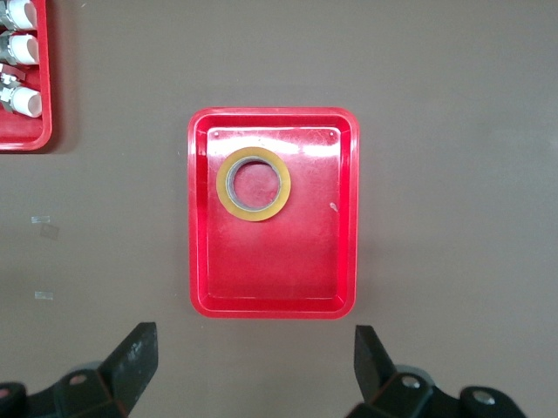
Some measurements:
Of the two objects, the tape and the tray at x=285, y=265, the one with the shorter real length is the tape.
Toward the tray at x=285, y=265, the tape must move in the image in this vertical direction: down.
